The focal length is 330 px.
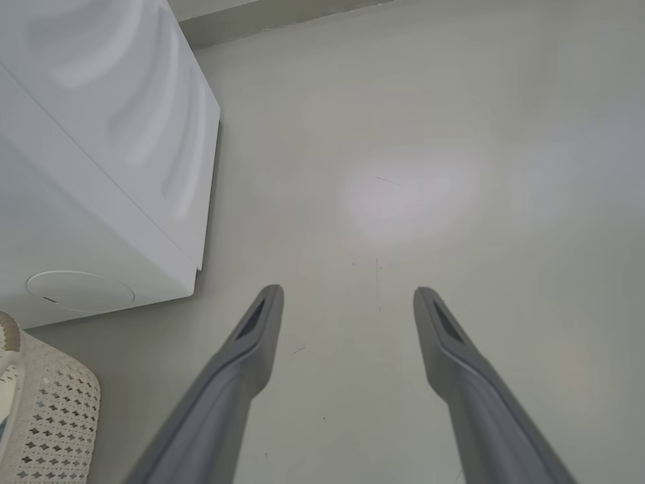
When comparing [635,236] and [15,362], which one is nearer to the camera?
[15,362]

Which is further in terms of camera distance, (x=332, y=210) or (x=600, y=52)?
(x=600, y=52)

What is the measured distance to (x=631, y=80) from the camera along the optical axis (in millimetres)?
451

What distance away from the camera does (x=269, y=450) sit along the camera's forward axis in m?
0.317

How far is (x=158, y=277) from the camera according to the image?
0.372m

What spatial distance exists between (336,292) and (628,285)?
11.85 inches

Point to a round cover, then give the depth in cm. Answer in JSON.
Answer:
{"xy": [79, 291], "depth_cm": 37.3}

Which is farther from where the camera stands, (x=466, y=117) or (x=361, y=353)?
(x=466, y=117)

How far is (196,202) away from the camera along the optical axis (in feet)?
1.492

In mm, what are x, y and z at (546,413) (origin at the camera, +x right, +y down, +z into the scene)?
(196, 150, 275)

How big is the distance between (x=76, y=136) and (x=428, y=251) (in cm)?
36.1

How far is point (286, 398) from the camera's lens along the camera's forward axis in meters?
0.337

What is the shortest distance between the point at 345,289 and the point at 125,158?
0.266 metres

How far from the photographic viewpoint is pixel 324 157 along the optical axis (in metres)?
0.513

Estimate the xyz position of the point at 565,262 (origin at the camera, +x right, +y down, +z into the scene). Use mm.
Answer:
(259, 22, 337)

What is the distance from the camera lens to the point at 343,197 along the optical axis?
0.461 m

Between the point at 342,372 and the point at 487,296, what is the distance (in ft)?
0.562

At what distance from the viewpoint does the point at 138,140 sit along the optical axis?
1.159 ft
